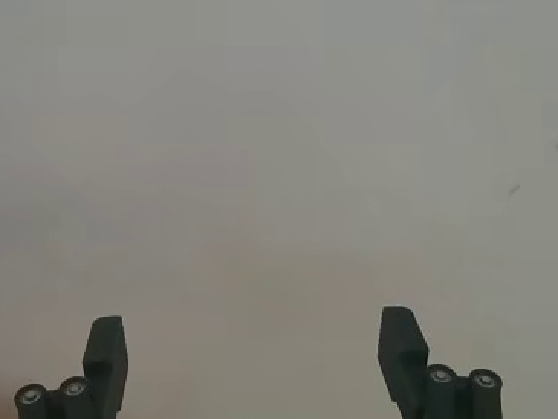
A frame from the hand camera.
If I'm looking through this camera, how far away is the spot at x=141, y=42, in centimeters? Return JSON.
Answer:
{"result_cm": 23.4}
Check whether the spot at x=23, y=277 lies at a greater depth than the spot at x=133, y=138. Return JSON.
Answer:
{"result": true}
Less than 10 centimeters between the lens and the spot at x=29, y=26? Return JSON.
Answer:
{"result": false}
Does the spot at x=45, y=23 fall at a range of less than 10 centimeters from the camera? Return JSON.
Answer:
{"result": false}
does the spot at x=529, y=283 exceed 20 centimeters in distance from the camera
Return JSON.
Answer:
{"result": true}
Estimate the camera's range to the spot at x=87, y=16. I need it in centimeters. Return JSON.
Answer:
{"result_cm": 23.2}
